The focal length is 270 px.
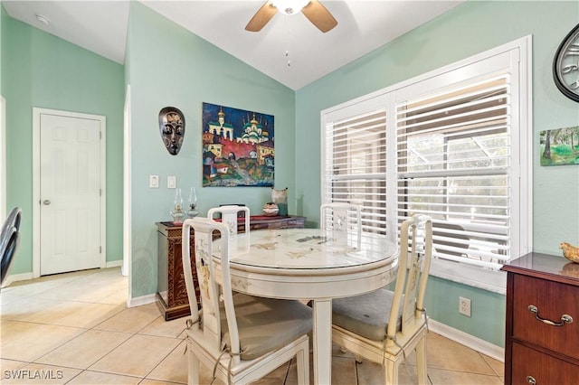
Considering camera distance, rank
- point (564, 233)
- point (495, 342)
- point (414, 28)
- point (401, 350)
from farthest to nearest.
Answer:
point (414, 28)
point (495, 342)
point (564, 233)
point (401, 350)

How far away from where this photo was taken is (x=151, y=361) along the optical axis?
1.86 metres

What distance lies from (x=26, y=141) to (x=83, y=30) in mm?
1564

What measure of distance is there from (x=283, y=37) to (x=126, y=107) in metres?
2.04

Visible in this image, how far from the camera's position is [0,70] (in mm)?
3119

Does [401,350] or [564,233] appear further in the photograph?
[564,233]

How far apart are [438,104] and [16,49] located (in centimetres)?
478

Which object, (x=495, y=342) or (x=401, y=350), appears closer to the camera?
(x=401, y=350)

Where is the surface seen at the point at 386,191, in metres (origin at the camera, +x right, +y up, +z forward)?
(0.94, 0.01, 2.63)

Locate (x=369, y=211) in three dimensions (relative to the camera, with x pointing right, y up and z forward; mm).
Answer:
(851, -207, 2887)

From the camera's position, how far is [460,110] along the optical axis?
218 centimetres

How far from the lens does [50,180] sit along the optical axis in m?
3.57

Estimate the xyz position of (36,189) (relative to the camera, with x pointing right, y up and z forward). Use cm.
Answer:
(-325, 4, 349)

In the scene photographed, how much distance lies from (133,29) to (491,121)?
3.27m

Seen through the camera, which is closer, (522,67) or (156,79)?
(522,67)

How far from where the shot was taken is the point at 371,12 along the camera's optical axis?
232 cm

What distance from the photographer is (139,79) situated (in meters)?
2.72

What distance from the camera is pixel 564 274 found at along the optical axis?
1.26 m

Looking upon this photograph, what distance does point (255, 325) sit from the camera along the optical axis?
1.34m

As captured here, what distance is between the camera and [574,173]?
5.22 ft

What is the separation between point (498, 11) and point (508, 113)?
73 centimetres

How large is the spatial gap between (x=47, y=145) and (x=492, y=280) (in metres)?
5.03

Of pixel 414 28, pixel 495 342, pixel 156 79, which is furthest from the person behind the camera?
pixel 156 79
